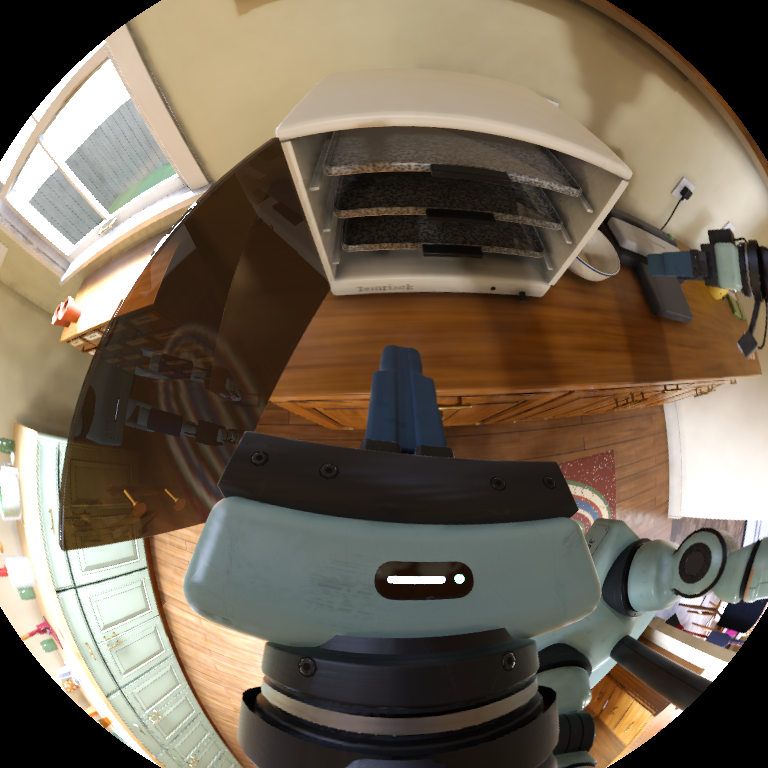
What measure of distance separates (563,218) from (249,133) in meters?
0.636

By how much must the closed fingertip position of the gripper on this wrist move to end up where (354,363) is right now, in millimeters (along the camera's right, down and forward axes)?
(-47, -18, 201)

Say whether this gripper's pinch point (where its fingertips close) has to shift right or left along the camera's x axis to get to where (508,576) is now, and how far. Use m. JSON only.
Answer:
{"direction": "right", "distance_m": 0.017}

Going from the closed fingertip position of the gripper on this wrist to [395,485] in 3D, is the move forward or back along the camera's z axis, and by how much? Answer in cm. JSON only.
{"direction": "back", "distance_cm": 9.4}

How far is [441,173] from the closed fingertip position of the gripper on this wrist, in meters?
0.194

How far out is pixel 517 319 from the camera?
0.364 meters

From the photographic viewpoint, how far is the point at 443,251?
30.3 centimetres

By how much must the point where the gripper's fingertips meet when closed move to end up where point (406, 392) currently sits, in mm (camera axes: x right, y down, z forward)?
(1, 13, -44)

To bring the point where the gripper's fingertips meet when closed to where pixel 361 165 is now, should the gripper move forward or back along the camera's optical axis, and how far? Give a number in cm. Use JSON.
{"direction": "forward", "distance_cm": 4.2}

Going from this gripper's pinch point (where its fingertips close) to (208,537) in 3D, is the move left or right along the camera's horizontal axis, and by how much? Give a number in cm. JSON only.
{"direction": "left", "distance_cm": 4.3}

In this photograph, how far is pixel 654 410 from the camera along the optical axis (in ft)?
3.661

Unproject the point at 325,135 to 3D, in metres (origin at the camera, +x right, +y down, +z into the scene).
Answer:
(-0.076, -0.323, 0.235)

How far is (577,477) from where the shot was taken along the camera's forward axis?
1.061m

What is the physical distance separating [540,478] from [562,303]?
17.03 inches

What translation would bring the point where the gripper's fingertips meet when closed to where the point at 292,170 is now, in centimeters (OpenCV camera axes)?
(-8.8, -17.8, 2.0)

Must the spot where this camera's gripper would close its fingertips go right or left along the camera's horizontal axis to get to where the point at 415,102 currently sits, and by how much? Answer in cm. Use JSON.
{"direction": "right", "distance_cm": 1.8}

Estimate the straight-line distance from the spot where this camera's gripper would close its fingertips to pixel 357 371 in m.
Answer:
0.203

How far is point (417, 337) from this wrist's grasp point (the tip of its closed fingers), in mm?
218

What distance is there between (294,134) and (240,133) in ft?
1.560

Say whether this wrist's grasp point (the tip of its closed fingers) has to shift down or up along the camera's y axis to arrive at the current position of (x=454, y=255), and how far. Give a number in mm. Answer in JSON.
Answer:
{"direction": "up", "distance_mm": 154}
